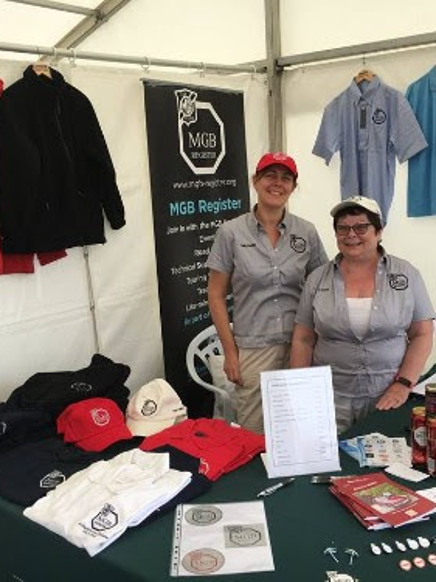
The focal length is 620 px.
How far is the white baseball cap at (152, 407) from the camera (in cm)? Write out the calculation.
Opposite edges: (126, 424), (180, 398)
True size ≈ 21.0 cm
Size in the image = √((180 − 126)² + (424 − 398)²) = 60 px
Depth = focal length × true size ÷ size in the image = 620 × 21.0 ÷ 60 = 217.0 cm
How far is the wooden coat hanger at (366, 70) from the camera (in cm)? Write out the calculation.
Opposite edges: (364, 55), (364, 82)
True size ≈ 13.9 cm
Size in the image = 82 − 55 = 27 px
Depth = focal length × true size ÷ size in the image = 620 × 13.9 ÷ 27 = 319.2 cm
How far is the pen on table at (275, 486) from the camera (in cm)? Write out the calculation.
Opposite edges: (257, 497), (294, 478)
True size ≈ 10.4 cm
Size in the image = √((294 − 257)² + (497 − 478)²) = 42 px
Depth = focal length × true size ÷ size in the image = 620 × 10.4 ÷ 42 = 153.5 cm
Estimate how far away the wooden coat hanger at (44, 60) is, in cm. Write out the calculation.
Opposite edges: (47, 47), (40, 75)
True size ≈ 11.5 cm
Size in the image = √((47 − 40)² + (75 − 47)²) = 29 px
Depth = focal length × true size ÷ size in the image = 620 × 11.5 ÷ 29 = 245.9 cm
